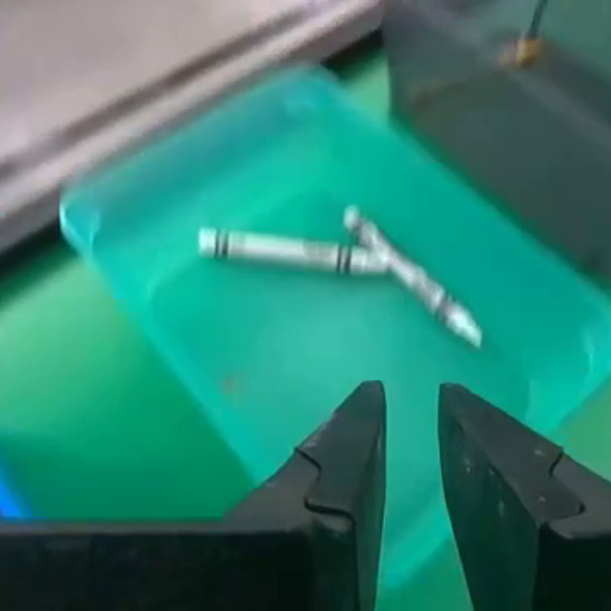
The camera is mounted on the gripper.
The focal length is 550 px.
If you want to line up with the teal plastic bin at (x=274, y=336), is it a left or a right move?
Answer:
left
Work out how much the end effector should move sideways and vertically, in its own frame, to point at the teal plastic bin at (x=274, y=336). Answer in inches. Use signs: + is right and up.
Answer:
(-2.0, -1.7)
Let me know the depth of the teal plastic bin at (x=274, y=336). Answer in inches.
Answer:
10.0
